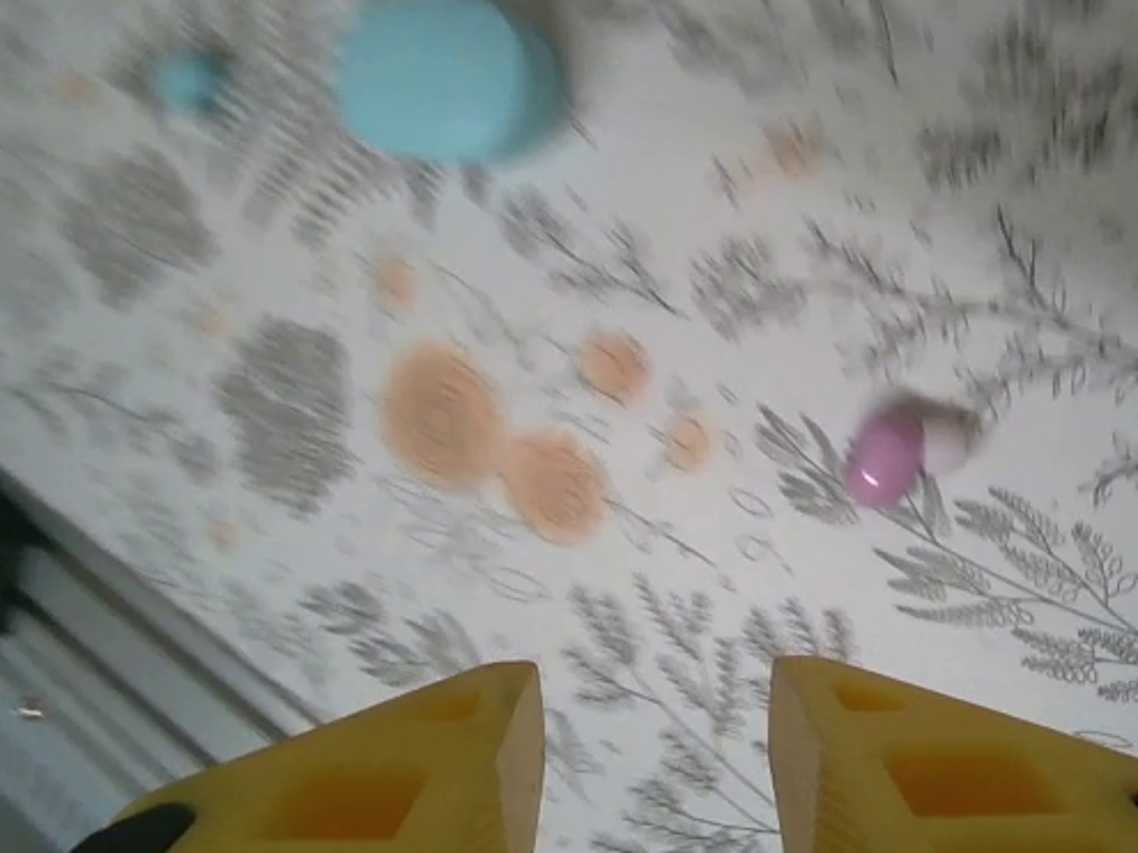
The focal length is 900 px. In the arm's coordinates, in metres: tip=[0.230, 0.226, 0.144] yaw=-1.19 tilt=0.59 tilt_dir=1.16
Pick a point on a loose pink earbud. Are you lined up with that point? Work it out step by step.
Loose pink earbud: at (904, 454)
Spot straight below the gripper: (878, 501)
Error right in the picture ≈ 0.007 m
Error up in the picture ≈ 0.011 m
Picture right, in the arm's axes = (cos(yaw), sin(yaw)) = (cos(-1.19), sin(-1.19)) = (0.372, -0.928)
Picture up, in the arm's axes = (-sin(yaw), cos(yaw)) = (0.928, 0.372)
Move = error right * picture right + error up * picture up = 0.007 * (0.372, -0.928) + 0.011 * (0.928, 0.372) = (0.013, -0.002) m
Target = tip + move = (0.230, 0.226) + (0.013, -0.002) = (0.243, 0.224) m
Distance to move = sqrt(0.013^2 + (-0.002)^2) = 0.013 m
Lined up (within 0.02 m)? 0.013 < 0.02, so yes
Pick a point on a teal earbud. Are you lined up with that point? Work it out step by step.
Teal earbud: at (191, 83)
Spot straight below the gripper: (878, 501)
Error right in the picture ≈ -0.202 m
Error up in the picture ≈ 0.116 m
Picture right, in the arm's axes = (cos(yaw), sin(yaw)) = (cos(-1.19), sin(-1.19)) = (0.372, -0.928)
Picture up, in the arm's axes = (-sin(yaw), cos(yaw)) = (0.928, 0.372)
Move = error right * picture right + error up * picture up = -0.202 * (0.372, -0.928) + 0.116 * (0.928, 0.372) = (0.033, 0.231) m
Target = tip + move = (0.230, 0.226) + (0.033, 0.231) = (0.263, 0.457) m
Distance to move = sqrt(0.033^2 + 0.231^2) = 0.233 m
Lined up (within 0.02 m)? 0.233 >= 0.02, so no
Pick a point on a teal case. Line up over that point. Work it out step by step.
Teal case: at (449, 70)
Spot straight below the gripper: (878, 501)
Error right in the picture ≈ -0.096 m
Error up in the picture ≈ 0.103 m
Picture right, in the arm's axes = (cos(yaw), sin(yaw)) = (cos(-1.19), sin(-1.19)) = (0.372, -0.928)
Picture up, in the arm's axes = (-sin(yaw), cos(yaw)) = (0.928, 0.372)
Move = error right * picture right + error up * picture up = -0.096 * (0.372, -0.928) + 0.103 * (0.928, 0.372) = (0.060, 0.127) m
Target = tip + move = (0.230, 0.226) + (0.060, 0.127) = (0.290, 0.353) m
Distance to move = sqrt(0.060^2 + 0.127^2) = 0.140 m
Lined up before the move (within 0.02 m)? 0.140 >= 0.02, so no
